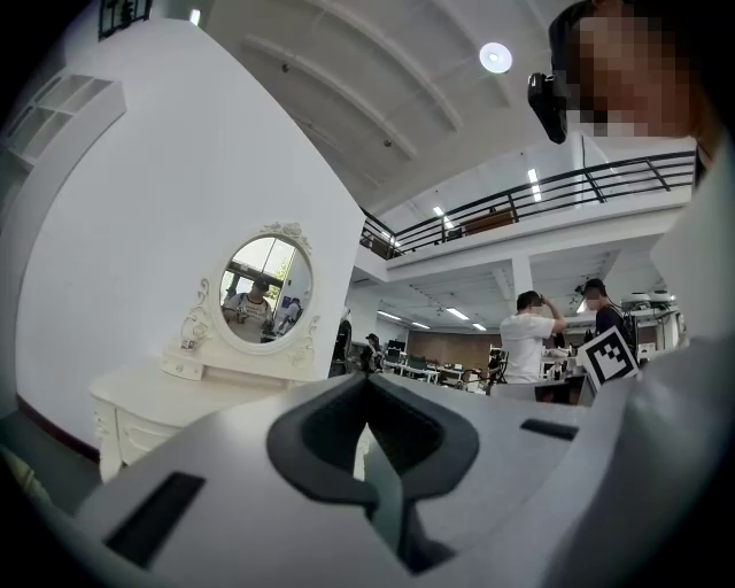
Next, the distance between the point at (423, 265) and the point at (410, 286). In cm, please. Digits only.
114.5

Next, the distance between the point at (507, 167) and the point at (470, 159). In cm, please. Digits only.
129.1

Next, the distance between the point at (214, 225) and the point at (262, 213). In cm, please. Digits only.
25.3

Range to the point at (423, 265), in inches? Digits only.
125.6

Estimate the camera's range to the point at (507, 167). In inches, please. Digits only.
126.6

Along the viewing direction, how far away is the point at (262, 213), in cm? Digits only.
78.4

